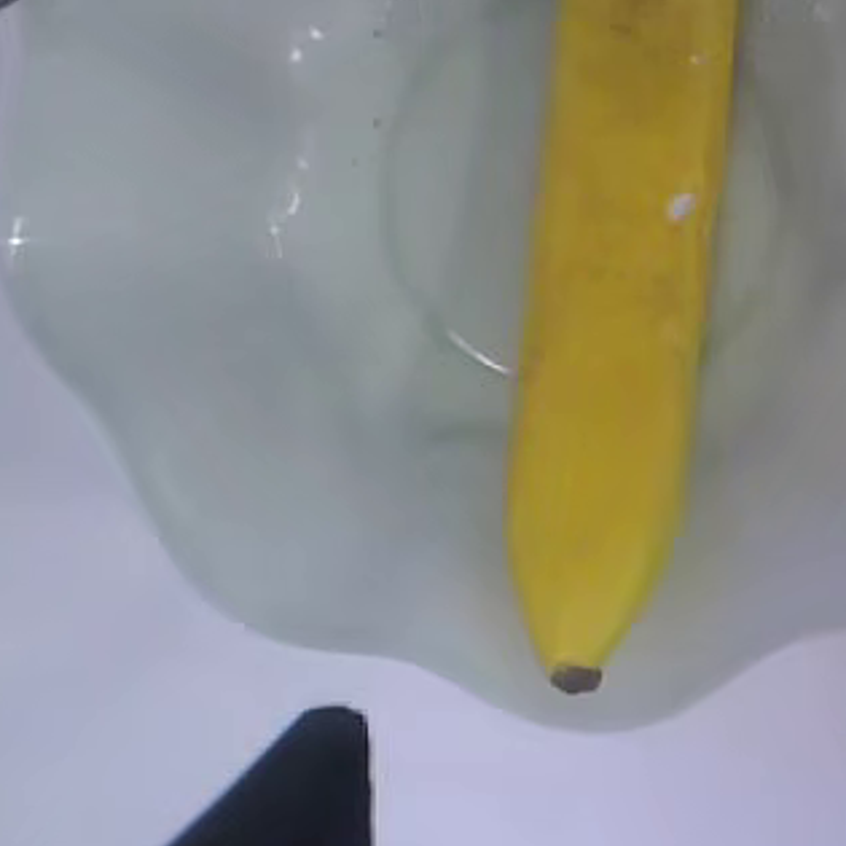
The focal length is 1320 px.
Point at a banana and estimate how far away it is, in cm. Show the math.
Pixel: (645, 38)
Edge pixels: (531, 259), (710, 276)
Size in the image = √((710 − 531)² + (276 − 259)²) = 180 px
Physical size ≈ 3.6 cm
Depth = focal length × physical size / size in the image = 1320 × 3.6 / 180 = 26.4 cm
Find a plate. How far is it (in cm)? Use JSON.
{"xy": [275, 157], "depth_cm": 29.2}
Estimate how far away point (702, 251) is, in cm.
26.5
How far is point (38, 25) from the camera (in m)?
0.256
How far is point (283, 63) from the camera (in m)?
0.288
